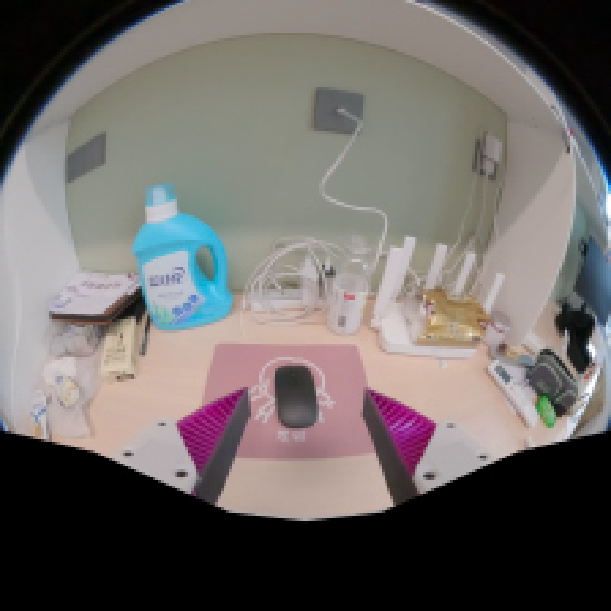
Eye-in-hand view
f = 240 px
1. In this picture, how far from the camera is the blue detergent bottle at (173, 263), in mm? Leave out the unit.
354
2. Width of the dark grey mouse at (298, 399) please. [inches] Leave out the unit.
2
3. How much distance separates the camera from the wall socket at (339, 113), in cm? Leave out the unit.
32
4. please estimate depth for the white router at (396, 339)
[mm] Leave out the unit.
409
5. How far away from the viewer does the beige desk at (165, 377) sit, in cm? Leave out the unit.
34
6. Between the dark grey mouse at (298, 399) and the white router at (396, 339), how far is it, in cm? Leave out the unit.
21
